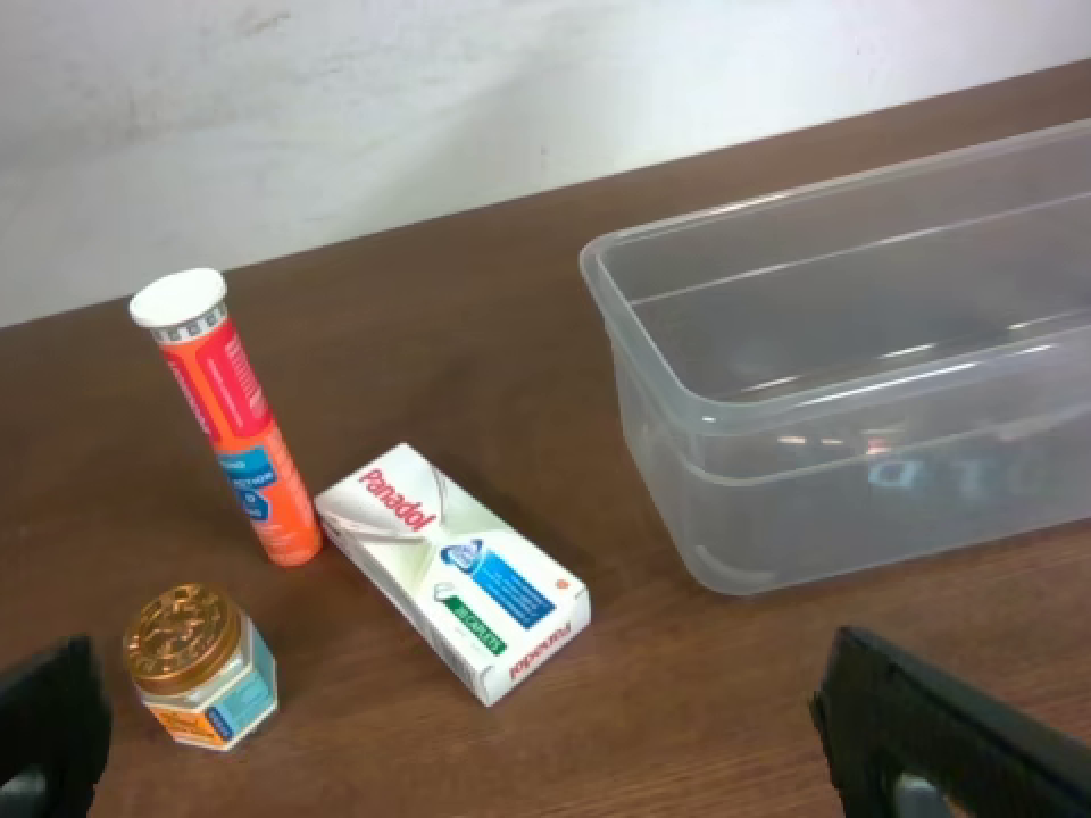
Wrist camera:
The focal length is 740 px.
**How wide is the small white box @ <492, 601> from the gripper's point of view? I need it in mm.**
~51 millimeters

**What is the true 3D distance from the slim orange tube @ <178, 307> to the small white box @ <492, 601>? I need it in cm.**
~15 centimeters

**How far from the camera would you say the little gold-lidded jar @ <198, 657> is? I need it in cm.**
~24 centimeters

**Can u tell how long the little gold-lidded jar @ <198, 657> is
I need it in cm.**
~6 centimeters

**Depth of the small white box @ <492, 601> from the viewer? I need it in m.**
~0.27 meters

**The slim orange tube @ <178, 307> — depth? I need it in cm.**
~25 centimeters

